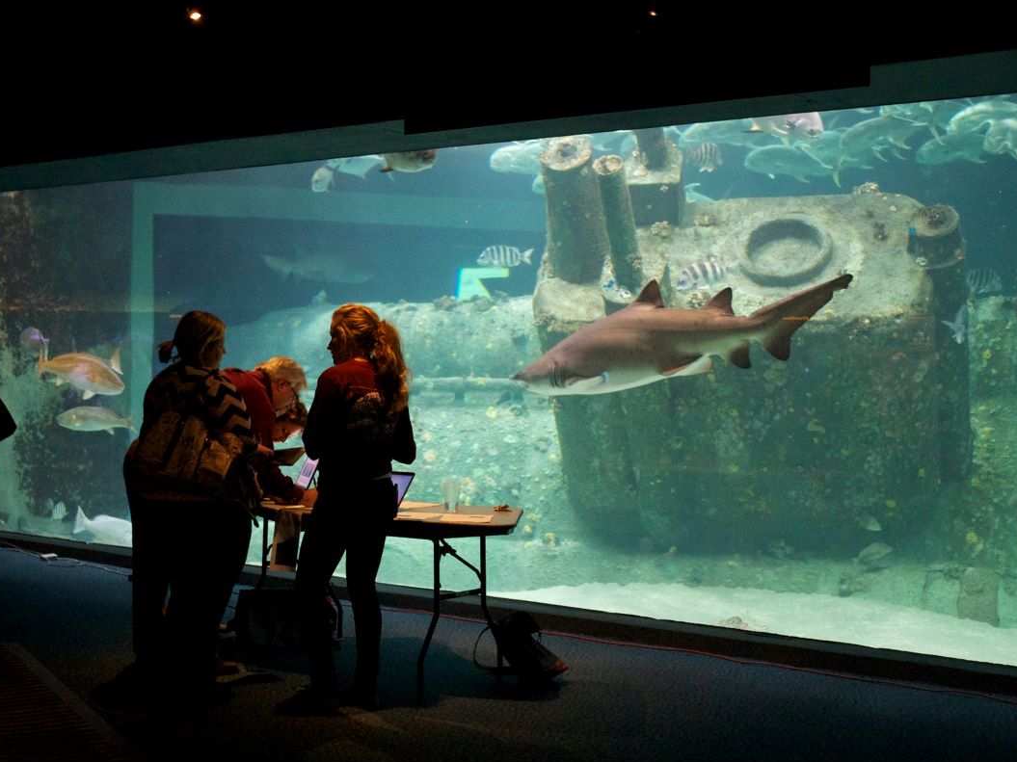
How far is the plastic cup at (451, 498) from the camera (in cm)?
396.7
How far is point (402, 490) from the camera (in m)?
3.723
